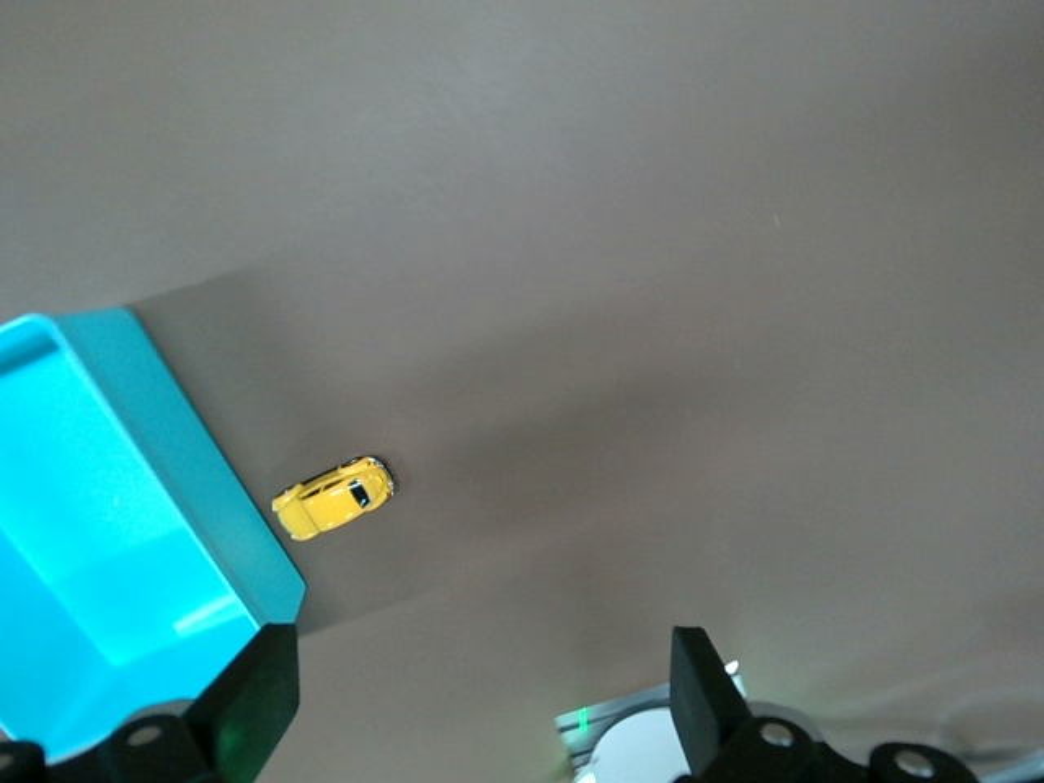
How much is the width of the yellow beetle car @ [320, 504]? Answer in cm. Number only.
4.2
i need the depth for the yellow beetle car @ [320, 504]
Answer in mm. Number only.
481
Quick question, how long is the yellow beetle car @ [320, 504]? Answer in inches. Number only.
3.6
